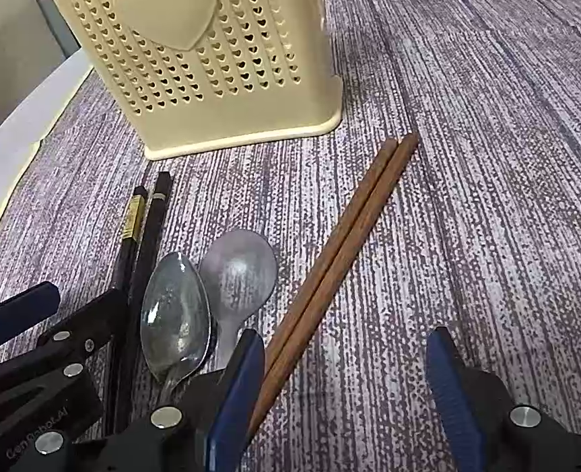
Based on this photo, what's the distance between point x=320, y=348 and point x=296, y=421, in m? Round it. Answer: Roughly 0.03m.
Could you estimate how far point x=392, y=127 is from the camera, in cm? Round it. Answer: Roughly 21cm.
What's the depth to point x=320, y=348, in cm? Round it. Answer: Roughly 15cm.
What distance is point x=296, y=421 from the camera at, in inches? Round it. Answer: Roughly 5in.
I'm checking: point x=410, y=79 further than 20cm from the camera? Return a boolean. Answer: True
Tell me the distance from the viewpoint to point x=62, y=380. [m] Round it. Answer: Roughly 0.11m.
